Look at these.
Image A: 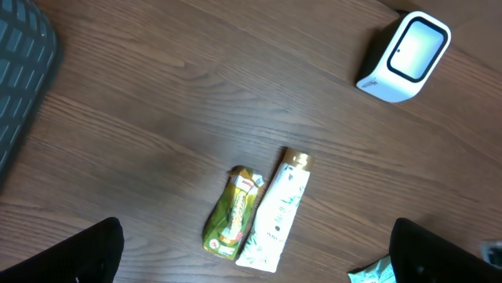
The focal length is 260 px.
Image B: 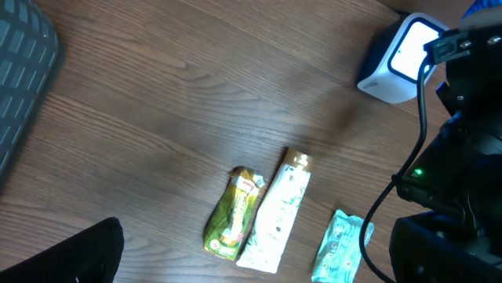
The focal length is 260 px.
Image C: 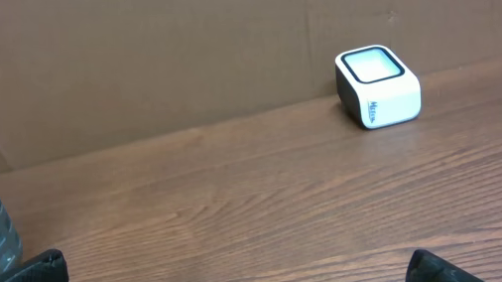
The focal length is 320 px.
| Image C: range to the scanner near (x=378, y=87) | 46.8 centimeters |
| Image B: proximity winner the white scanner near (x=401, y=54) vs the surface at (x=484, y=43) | the surface at (x=484, y=43) |
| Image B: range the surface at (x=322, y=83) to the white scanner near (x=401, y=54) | 12.7 centimeters |
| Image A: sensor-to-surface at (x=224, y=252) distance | 38.3 centimeters |
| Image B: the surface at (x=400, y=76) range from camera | 39.9 centimeters |
